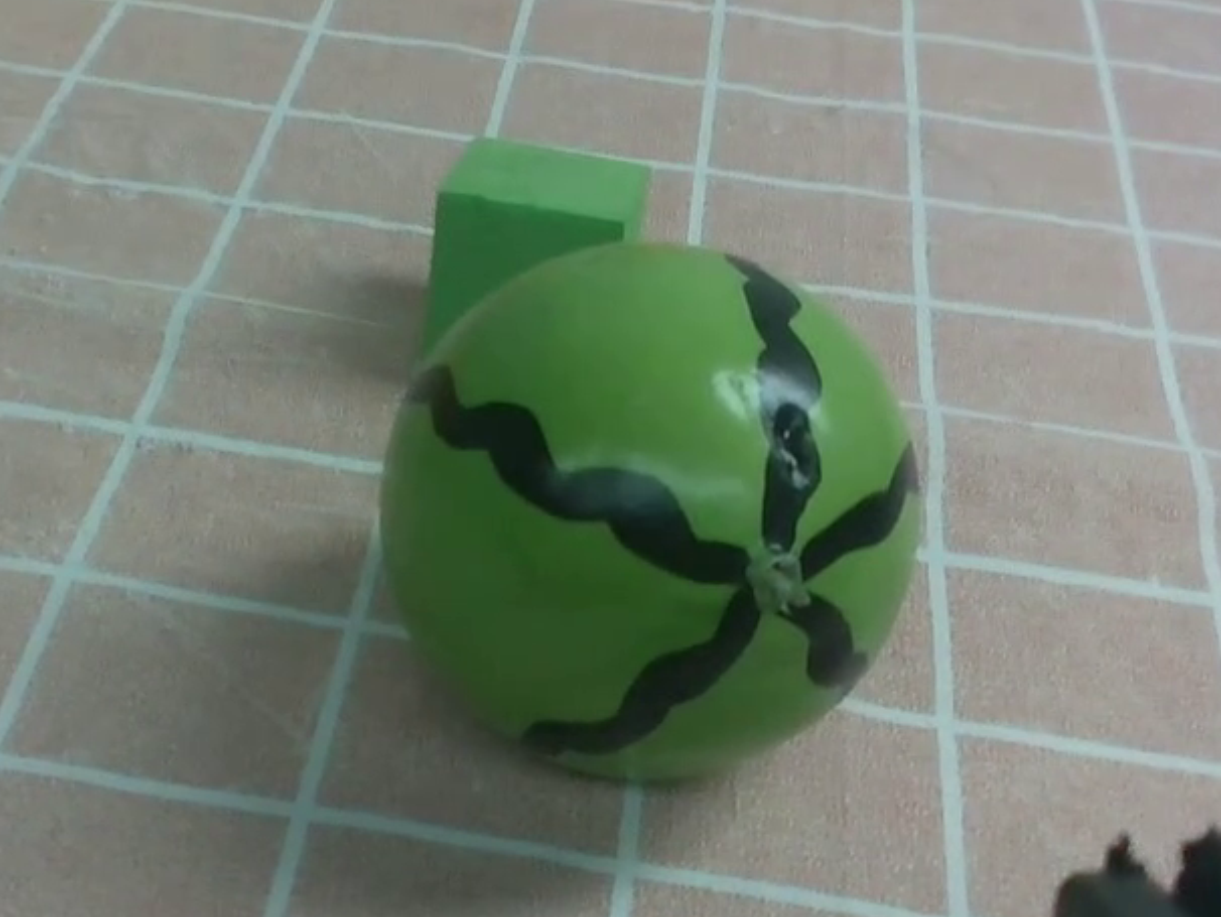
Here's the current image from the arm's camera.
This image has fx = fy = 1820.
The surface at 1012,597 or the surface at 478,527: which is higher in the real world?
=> The surface at 478,527 is higher.
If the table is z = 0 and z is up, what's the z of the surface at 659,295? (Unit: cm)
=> It's 7.8 centimetres up.
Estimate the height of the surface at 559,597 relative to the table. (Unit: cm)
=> It's 5.1 centimetres up.
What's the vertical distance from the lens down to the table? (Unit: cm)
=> It's 21.6 centimetres up.
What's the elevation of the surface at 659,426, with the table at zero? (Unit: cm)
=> Its height is 7.2 centimetres.
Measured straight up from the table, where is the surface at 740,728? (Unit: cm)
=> Its height is 3.4 centimetres.
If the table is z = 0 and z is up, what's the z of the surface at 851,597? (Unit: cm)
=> Its height is 5.3 centimetres.
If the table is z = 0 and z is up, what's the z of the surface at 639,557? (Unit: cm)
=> Its height is 6.0 centimetres.
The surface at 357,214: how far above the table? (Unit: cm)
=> Its height is 0.0 centimetres.
